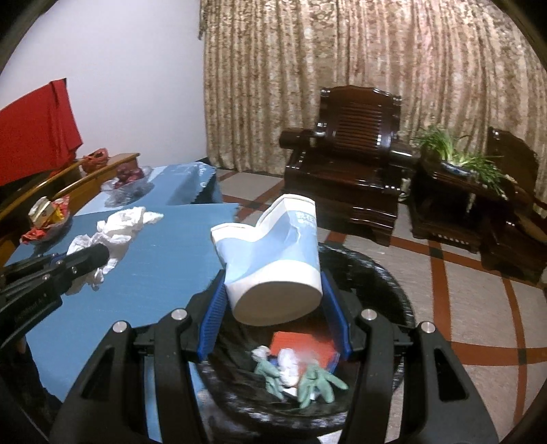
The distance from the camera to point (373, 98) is 134 cm.
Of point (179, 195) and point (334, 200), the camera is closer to point (179, 195).
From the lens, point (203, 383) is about 20 cm away.
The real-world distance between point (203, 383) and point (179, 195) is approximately 76 cm.
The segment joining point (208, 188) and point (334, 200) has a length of 76 cm.
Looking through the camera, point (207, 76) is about 206 cm away.
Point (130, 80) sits 129 cm from the camera.
